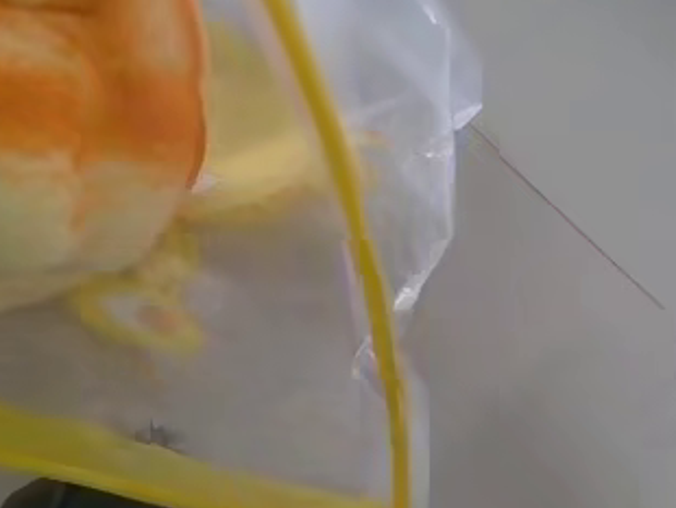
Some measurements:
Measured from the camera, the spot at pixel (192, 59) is 93mm away.
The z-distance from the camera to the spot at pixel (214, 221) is 117mm.
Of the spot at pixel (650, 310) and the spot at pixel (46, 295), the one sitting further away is the spot at pixel (650, 310).
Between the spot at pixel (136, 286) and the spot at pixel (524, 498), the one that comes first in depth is the spot at pixel (136, 286).
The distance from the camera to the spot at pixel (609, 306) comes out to 169mm.
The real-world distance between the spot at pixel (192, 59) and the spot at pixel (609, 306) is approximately 107mm.
